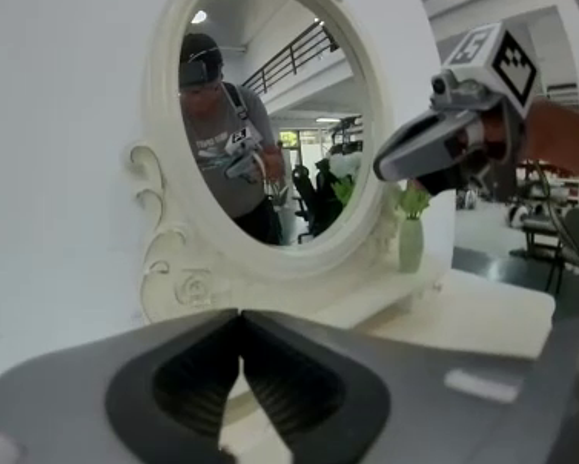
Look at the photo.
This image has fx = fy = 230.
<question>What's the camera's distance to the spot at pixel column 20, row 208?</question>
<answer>20.1 cm</answer>
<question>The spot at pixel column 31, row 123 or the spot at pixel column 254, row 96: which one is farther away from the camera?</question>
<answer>the spot at pixel column 254, row 96</answer>
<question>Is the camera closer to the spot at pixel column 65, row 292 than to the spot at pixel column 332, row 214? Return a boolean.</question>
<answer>true</answer>
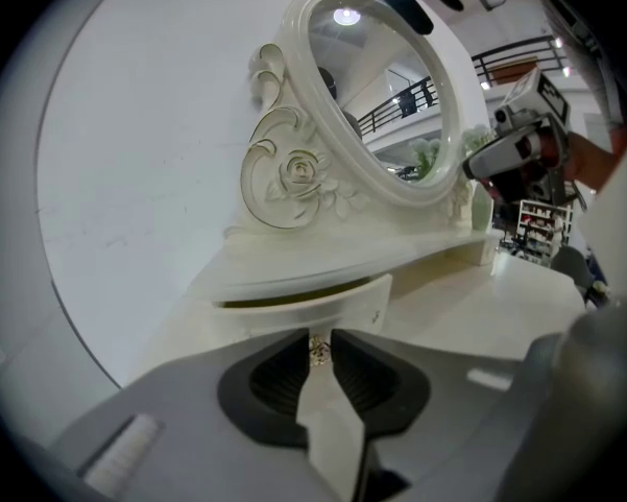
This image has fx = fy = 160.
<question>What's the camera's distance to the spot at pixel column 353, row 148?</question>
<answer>21.6 cm</answer>
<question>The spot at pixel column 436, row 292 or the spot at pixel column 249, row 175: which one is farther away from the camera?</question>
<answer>the spot at pixel column 436, row 292</answer>
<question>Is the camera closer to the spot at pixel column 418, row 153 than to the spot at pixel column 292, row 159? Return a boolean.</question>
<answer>false</answer>
